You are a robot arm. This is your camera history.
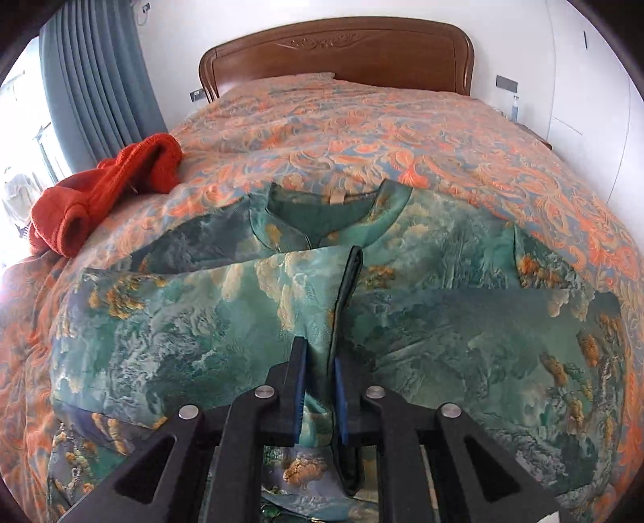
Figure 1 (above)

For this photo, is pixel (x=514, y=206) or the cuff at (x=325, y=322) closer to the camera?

cuff at (x=325, y=322)

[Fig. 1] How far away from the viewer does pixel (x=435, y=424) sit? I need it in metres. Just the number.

0.064

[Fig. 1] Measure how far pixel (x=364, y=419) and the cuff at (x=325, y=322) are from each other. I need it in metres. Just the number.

0.061

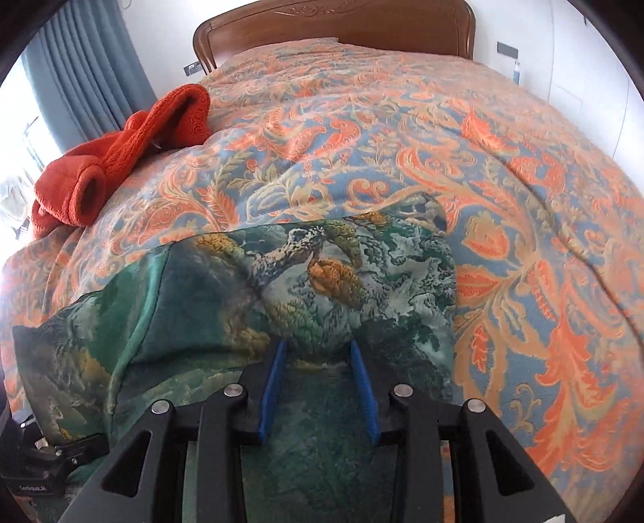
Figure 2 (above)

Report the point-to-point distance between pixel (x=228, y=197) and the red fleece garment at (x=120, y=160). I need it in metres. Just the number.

0.341

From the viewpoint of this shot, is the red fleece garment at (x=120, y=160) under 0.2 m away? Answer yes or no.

no

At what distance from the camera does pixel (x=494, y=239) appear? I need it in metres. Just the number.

0.156

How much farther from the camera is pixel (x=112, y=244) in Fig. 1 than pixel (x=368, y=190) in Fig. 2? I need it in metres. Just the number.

0.099

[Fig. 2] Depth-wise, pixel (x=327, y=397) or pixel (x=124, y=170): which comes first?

pixel (x=327, y=397)

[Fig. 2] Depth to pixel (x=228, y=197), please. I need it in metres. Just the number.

0.237

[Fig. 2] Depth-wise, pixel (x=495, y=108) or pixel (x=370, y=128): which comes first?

pixel (x=370, y=128)

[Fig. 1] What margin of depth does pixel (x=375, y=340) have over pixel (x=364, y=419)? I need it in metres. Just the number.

0.085

